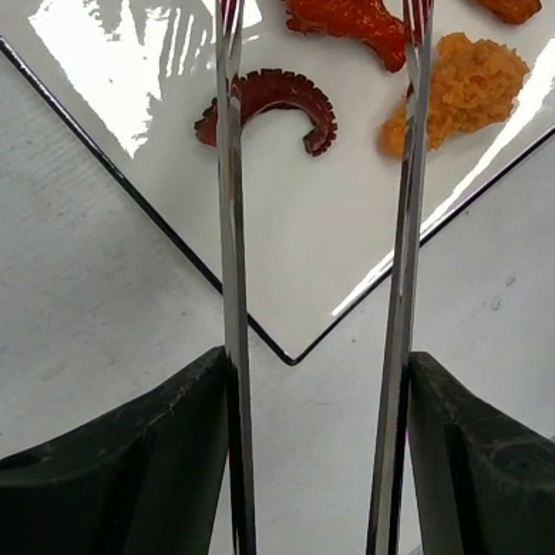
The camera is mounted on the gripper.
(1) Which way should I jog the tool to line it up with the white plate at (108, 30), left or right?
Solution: Hmm, left.
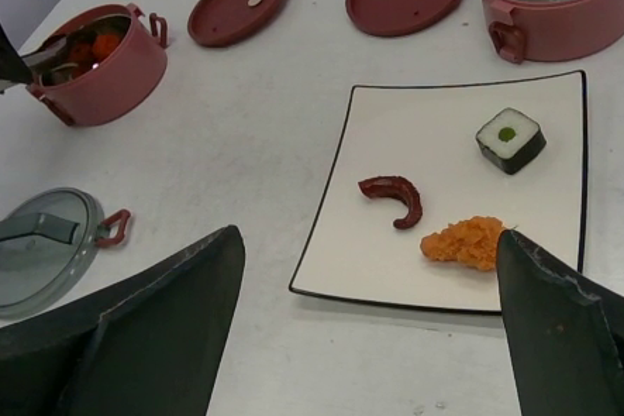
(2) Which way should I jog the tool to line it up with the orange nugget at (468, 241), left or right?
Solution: Hmm, right.
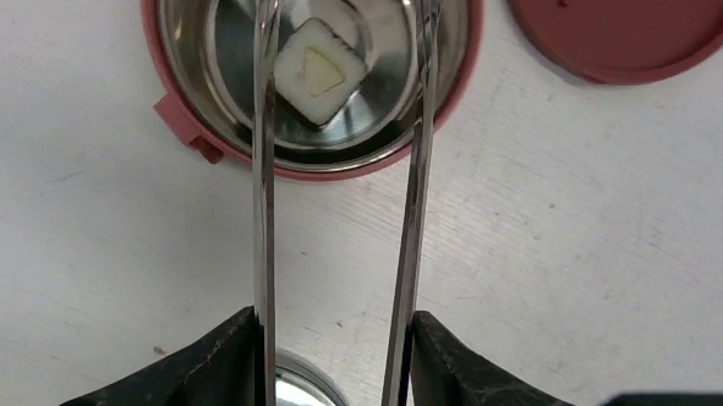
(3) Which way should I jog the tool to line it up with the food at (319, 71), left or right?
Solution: Hmm, left.
